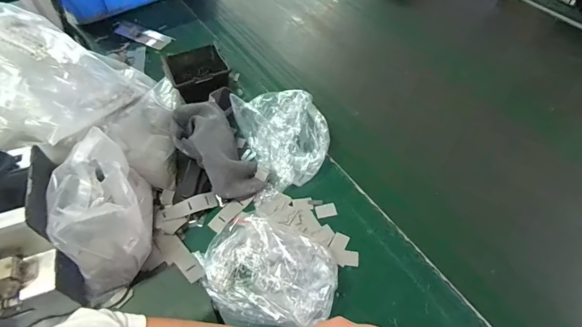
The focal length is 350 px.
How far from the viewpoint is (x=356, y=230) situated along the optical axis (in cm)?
55.3

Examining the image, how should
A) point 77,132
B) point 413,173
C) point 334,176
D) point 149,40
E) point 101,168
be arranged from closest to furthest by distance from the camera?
point 101,168 < point 77,132 < point 334,176 < point 149,40 < point 413,173

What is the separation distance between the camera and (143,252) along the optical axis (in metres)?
0.49

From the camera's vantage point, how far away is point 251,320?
466mm

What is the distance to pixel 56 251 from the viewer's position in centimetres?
44.3

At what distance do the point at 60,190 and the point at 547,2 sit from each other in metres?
1.29

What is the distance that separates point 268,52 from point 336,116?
0.780 ft

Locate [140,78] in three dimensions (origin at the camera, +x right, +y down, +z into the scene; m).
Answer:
(-0.294, -0.166, 0.689)

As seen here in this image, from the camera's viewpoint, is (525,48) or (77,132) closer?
(77,132)

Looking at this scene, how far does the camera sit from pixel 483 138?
123.7 cm

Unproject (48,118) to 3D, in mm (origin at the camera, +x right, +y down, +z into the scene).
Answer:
(-319, -59, 464)

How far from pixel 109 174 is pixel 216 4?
2.339ft

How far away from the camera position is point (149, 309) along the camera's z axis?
48.1cm

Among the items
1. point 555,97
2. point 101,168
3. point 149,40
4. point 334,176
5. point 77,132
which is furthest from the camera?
point 555,97

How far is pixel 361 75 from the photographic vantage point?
4.241 ft

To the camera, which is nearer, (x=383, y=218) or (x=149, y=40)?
(x=383, y=218)

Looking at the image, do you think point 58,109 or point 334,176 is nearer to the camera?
point 58,109

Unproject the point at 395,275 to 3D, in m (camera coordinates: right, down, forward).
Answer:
(0.154, 0.165, 0.519)

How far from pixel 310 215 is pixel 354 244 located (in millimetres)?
81

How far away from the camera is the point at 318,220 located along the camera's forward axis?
56.2 cm

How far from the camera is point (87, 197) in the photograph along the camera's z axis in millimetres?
439

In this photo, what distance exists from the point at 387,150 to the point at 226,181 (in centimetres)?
95.8

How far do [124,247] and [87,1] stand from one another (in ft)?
2.31
